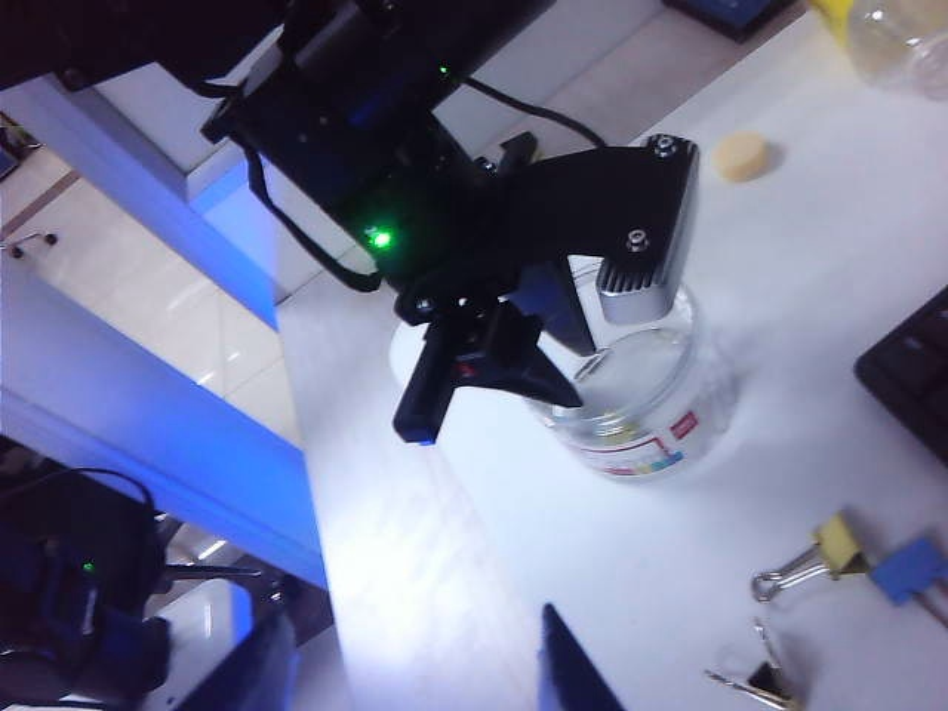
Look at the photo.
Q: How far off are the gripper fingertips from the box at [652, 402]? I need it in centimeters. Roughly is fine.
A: 23
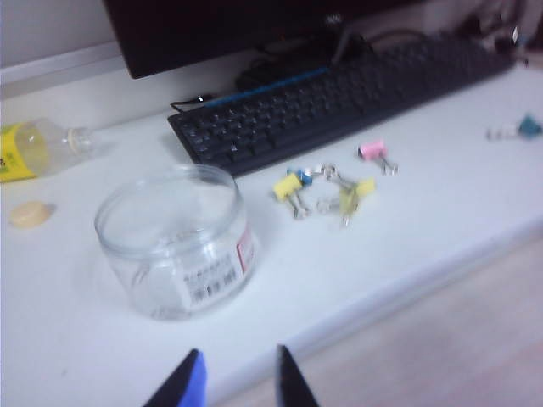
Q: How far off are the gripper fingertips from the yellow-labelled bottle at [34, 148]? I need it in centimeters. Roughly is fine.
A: 45
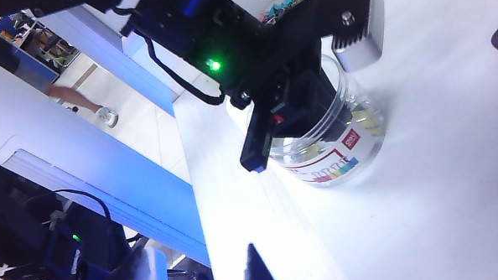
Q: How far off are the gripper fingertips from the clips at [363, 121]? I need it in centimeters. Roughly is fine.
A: 23
